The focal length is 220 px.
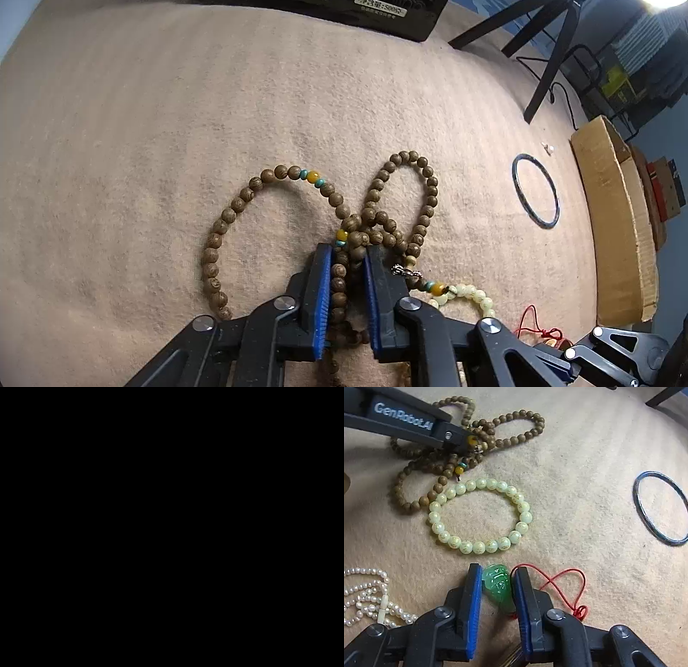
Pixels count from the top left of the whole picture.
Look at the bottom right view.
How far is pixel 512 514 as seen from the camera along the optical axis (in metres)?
0.144

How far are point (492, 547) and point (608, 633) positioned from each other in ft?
0.268

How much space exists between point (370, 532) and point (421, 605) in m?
0.064

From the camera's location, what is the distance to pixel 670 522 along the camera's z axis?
6.01 inches

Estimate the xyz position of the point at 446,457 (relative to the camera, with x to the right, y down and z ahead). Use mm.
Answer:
(-52, -53, 157)

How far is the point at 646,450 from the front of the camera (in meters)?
0.185

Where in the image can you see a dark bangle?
(664, 511)

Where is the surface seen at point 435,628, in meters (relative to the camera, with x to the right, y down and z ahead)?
(-0.028, 0.038, 0.071)

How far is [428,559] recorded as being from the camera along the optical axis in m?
0.127

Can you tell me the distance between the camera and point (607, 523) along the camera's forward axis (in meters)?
0.147

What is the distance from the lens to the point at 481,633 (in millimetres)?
113

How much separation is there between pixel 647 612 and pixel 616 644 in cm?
8.0

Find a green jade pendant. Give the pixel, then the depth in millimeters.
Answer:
[498,585], 123 millimeters

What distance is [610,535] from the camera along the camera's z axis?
143 millimetres

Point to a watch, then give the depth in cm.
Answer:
(511, 663), 9.1 cm

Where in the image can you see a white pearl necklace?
[363, 598]

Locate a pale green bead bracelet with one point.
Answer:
[478, 515]

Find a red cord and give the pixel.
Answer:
(564, 576)

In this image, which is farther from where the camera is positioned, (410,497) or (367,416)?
(410,497)

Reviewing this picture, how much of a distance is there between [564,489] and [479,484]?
61 mm

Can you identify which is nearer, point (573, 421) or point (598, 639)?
point (598, 639)

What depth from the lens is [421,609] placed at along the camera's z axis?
114 mm

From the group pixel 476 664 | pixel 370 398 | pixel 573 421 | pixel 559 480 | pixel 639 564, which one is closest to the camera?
pixel 370 398
